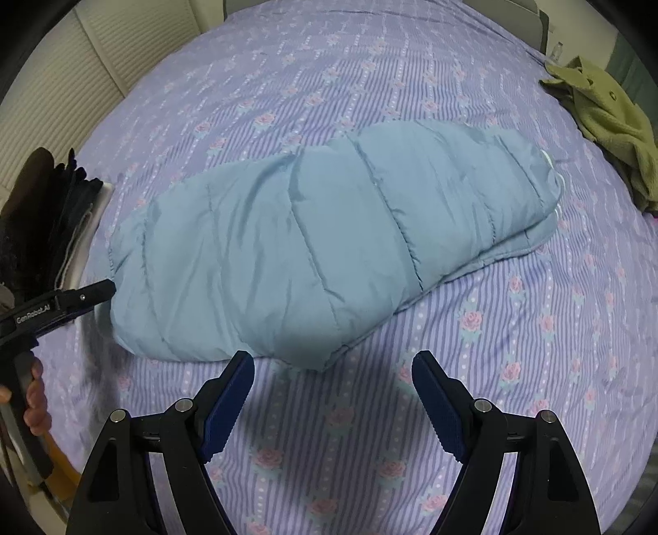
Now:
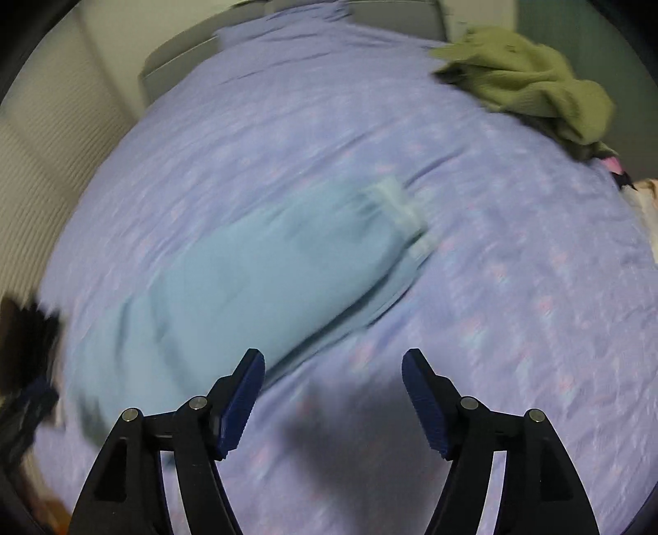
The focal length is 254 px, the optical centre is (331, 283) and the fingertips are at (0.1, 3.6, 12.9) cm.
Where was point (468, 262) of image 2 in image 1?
[576, 243]
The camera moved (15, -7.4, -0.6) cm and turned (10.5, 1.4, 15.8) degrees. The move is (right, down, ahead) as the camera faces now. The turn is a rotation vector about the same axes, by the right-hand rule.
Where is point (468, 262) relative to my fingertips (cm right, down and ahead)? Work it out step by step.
Match in image 1: (576, 243)
Lens distortion: too large to triangulate
Estimated depth ≈ 23.3 cm
Right of the camera ≈ 14.0 cm
Down from the camera ≈ -2.2 cm
Offset = (right, down, depth) − fingertips = (14.0, -2.2, 23.3) − (0.1, 3.6, 12.9) = (13.9, -5.8, 10.4) cm
Would the fingertips close on that exact spot? no
